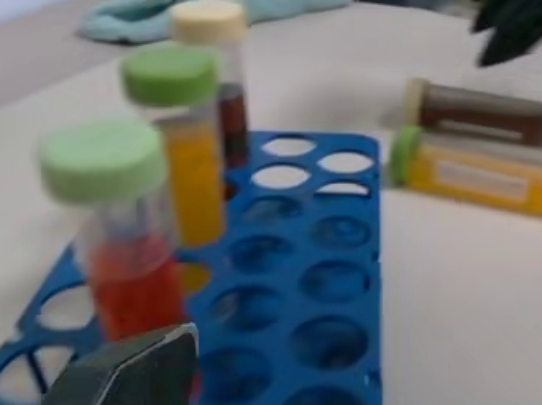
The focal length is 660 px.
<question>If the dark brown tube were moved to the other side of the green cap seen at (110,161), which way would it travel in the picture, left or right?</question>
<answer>left</answer>
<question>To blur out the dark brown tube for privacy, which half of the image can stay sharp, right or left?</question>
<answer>left</answer>
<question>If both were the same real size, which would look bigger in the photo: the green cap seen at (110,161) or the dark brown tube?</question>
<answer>the green cap</answer>
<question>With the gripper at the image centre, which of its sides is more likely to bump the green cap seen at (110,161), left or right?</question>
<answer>left</answer>
